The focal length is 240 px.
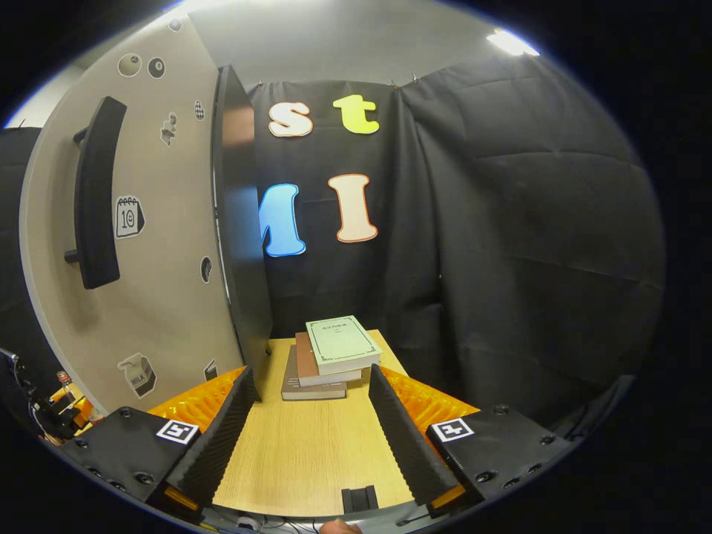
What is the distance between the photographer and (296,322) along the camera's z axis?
86.4 centimetres

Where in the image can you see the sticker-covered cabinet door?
(131, 245)

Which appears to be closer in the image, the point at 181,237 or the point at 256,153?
the point at 181,237

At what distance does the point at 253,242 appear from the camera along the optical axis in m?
0.57

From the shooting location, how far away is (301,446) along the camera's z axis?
327mm

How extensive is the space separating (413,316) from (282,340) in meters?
0.54

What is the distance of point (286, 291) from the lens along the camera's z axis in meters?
0.84

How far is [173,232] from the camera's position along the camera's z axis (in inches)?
8.40

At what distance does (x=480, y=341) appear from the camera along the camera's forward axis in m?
0.71

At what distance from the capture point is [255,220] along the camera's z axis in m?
0.60

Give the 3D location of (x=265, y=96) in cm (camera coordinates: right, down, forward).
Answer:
(-34.3, -87.4, 73.5)

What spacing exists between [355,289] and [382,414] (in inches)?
32.26

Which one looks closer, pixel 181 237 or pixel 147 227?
pixel 147 227

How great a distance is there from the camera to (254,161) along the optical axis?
61.4cm

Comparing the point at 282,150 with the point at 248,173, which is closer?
the point at 248,173

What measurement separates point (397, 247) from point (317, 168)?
18.25 inches

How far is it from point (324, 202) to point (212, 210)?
1.819 ft

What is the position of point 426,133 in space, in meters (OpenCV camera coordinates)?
(0.312, -0.604, 0.790)
